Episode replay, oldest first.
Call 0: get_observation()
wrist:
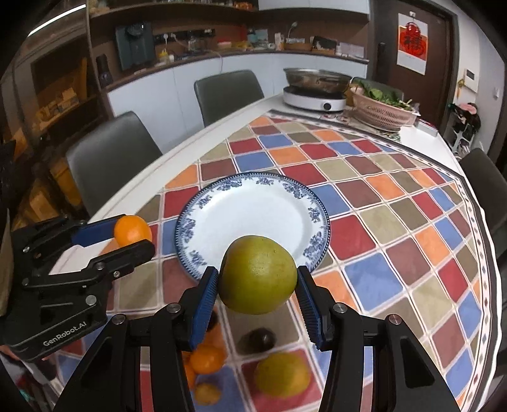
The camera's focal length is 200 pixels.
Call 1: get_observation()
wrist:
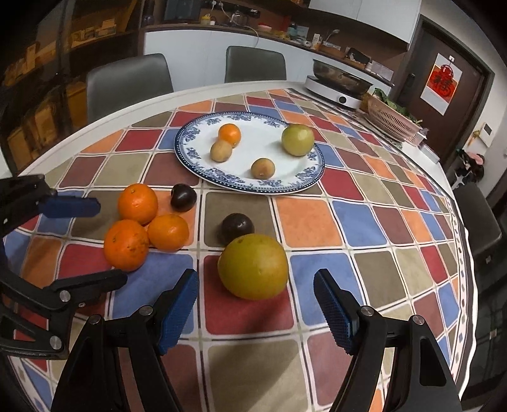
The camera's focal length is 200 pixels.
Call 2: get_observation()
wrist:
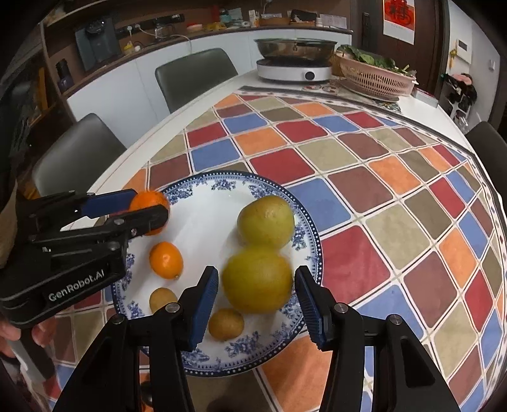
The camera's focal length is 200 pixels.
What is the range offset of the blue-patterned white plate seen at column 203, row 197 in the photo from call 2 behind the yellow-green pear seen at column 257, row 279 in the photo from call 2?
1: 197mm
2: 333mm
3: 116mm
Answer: 3
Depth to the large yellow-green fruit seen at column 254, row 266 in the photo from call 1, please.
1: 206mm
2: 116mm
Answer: 2
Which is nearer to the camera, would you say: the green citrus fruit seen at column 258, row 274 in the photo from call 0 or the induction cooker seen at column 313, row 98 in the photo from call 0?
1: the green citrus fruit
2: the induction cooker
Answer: 1
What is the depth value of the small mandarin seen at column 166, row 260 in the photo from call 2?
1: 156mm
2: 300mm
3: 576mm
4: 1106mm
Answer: 1
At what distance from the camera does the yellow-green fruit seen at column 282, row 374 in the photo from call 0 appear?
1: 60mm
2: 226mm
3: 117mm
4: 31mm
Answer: 3
